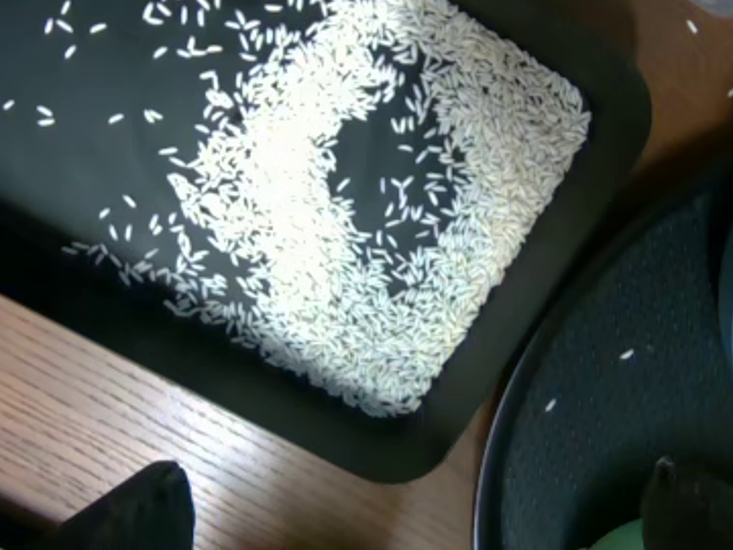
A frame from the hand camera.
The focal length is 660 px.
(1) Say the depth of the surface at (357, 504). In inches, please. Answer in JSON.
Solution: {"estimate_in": 12.1}
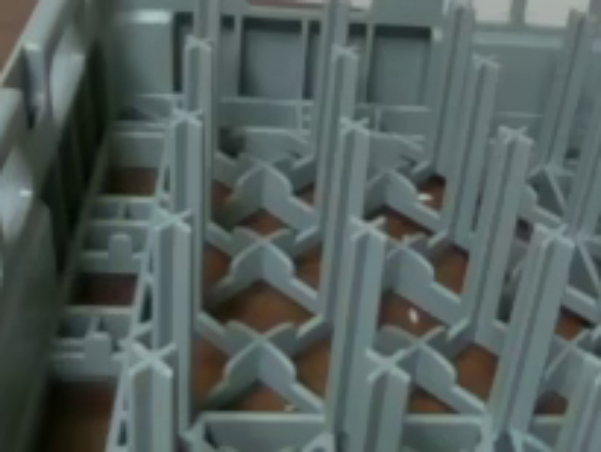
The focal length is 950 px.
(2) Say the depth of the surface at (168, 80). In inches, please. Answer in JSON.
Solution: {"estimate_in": 17.9}
